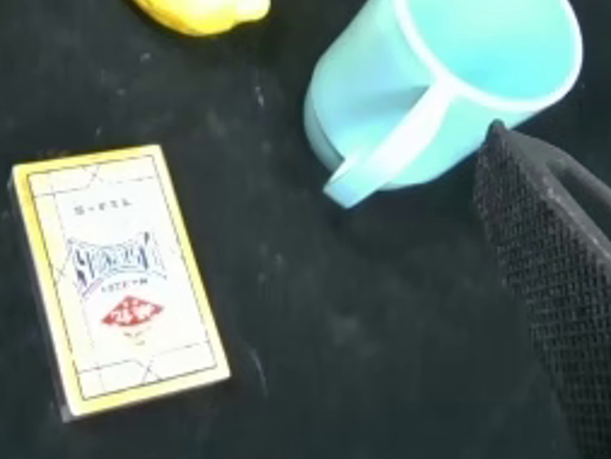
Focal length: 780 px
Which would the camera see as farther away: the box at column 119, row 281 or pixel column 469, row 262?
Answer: pixel column 469, row 262
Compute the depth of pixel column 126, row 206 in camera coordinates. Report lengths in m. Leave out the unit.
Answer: 0.298
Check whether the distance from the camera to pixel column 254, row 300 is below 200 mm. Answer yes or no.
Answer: no
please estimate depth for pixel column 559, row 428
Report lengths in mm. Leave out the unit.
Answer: 364
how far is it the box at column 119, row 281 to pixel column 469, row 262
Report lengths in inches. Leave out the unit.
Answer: 6.7
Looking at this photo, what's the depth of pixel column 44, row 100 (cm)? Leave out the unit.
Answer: 31.8
